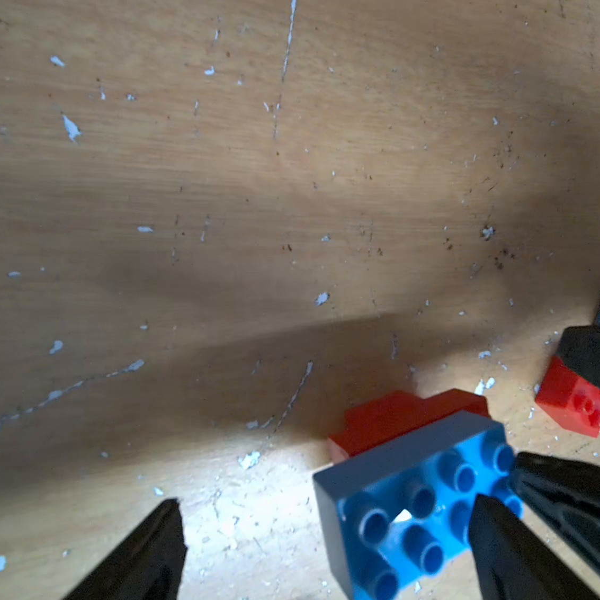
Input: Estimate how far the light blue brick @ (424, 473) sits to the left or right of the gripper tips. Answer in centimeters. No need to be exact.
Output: From here, 3 cm to the right.
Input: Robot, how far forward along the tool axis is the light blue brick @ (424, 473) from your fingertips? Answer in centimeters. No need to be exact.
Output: Looks like 2 cm.
